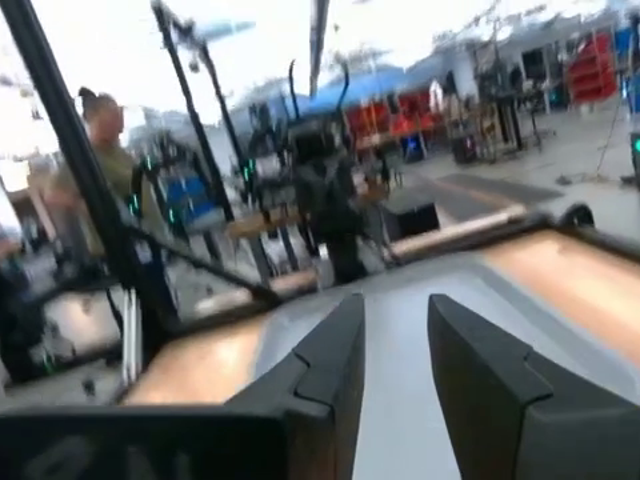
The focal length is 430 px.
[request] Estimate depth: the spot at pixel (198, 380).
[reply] About 622 mm.
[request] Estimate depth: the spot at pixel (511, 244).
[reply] About 738 mm.
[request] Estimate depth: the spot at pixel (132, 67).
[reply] About 3185 mm.
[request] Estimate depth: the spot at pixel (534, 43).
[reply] About 4648 mm.
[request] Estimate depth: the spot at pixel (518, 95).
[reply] About 4852 mm.
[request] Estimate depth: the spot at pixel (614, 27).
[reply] About 4403 mm.
